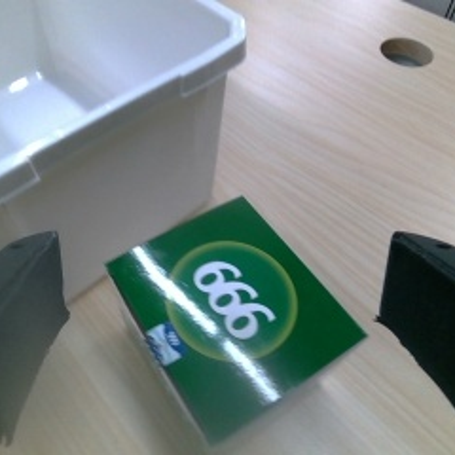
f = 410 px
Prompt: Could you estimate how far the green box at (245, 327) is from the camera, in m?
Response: ~0.165 m

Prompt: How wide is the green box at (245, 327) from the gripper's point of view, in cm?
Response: ~7.4 cm

